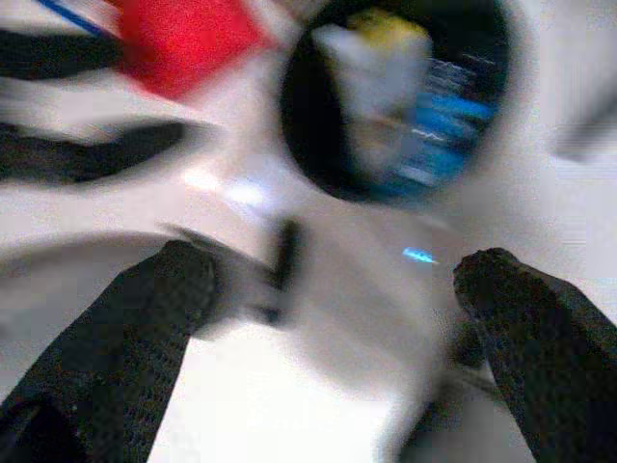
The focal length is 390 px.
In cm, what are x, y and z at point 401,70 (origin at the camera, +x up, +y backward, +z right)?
(19.1, -47.1, 11.8)

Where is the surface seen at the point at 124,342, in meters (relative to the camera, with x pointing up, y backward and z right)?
(-0.019, -0.065, -0.030)

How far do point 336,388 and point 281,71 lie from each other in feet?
1.591

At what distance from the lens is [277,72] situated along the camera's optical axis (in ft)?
1.469

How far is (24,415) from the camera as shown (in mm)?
54

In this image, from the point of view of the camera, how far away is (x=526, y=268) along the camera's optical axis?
0.280 ft

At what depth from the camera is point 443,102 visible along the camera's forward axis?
496 mm

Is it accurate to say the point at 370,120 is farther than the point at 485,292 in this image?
Yes

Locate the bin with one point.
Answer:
(308,135)

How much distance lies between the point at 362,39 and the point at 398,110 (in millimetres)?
105

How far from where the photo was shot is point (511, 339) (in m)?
0.080

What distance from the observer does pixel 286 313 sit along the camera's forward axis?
660 mm

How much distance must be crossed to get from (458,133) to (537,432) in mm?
471

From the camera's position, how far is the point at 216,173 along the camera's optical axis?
0.704 meters

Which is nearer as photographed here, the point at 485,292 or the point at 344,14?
the point at 485,292

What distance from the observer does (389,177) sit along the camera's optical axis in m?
0.530

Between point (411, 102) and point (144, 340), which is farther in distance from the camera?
point (411, 102)

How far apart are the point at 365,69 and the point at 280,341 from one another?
1.472 feet
